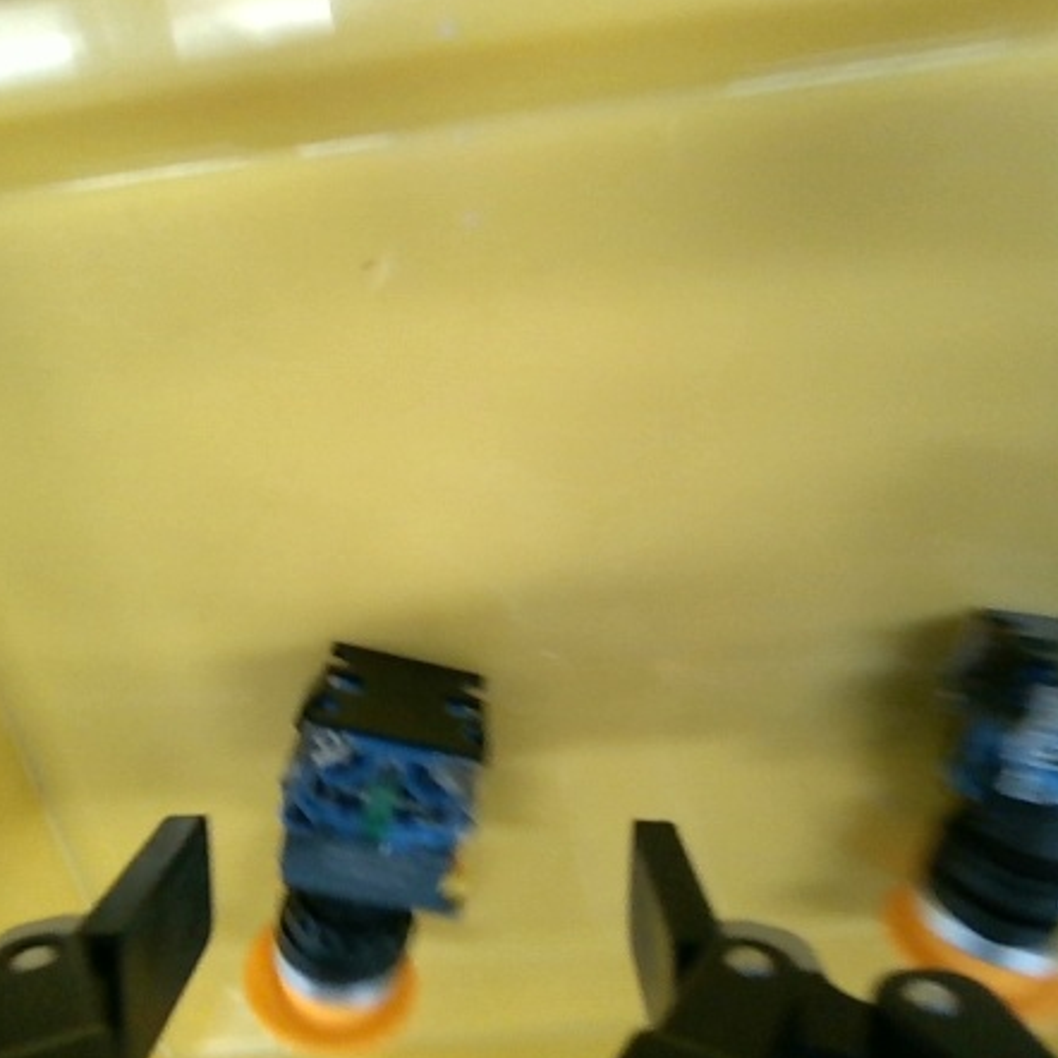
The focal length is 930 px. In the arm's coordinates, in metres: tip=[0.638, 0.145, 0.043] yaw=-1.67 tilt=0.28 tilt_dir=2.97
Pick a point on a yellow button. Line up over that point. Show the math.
Yellow button: pixel (381, 815)
Going straight down, the gripper lands at: (432, 817)
Gap right in the image ≈ -0.009 m
Gap up in the image ≈ 0.000 m
Image right, in the arm's axes = (cos(yaw), sin(yaw)) = (cos(-1.67), sin(-1.67)) = (-0.099, -0.995)
Image up, in the arm's axes = (-sin(yaw), cos(yaw)) = (0.995, -0.099)
Move = gap right × image right + gap up × image up = -0.009 × (-0.099, -0.995) + 0.000 × (0.995, -0.099) = (0.001, 0.009) m
Goal = tip + move = (0.638, 0.145) + (0.001, 0.009) = (0.639, 0.154) m
Length of the move = √(0.001² + 0.009²) = 0.009 m
Lined up before moving (within 0.02 m)? 0.009 < 0.02, so yes
